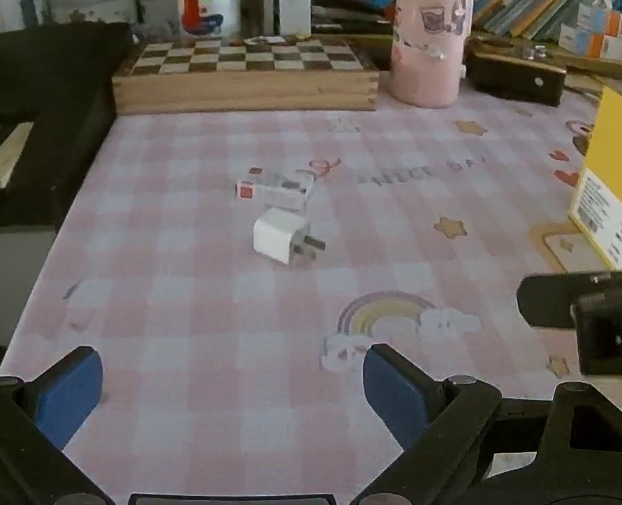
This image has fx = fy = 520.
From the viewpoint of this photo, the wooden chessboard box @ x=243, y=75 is 52.1 cm away.
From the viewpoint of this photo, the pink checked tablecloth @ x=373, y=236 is 37.7 cm away.
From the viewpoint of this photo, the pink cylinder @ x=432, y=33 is 52.8 cm away.
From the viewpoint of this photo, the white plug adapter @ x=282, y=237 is 33.5 cm away.
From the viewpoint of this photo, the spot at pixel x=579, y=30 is 71.7 cm away.
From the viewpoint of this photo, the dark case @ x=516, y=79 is 60.8 cm away.
